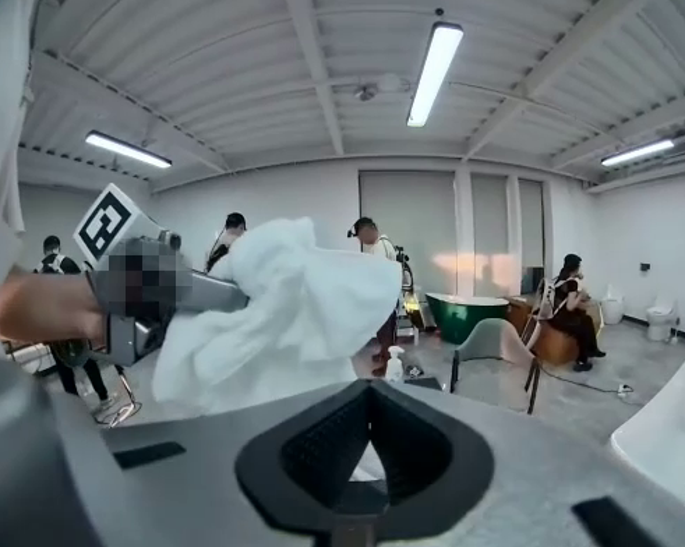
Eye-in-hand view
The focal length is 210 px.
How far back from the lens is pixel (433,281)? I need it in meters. 3.203 m
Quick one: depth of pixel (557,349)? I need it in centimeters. 152.2 cm
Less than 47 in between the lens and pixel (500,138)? nope
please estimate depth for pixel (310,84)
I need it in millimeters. 1561 mm
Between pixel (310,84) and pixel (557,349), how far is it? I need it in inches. 144.0 in
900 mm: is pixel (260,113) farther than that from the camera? yep
